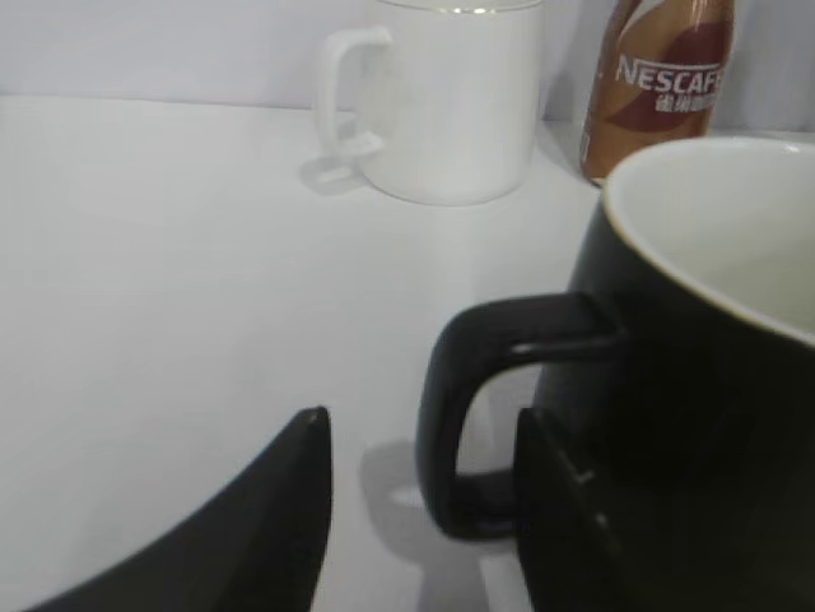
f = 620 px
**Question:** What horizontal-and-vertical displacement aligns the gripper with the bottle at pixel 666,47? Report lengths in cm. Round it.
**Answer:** Go 11 cm right and 7 cm up.

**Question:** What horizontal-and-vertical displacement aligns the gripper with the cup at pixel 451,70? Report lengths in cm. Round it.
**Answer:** Go 1 cm right and 6 cm up.

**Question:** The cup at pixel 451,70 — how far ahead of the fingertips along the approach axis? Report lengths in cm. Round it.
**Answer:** Roughly 18 cm ahead of the tips.

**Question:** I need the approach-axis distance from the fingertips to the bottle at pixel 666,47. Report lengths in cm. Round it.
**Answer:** Around 19 cm forward.

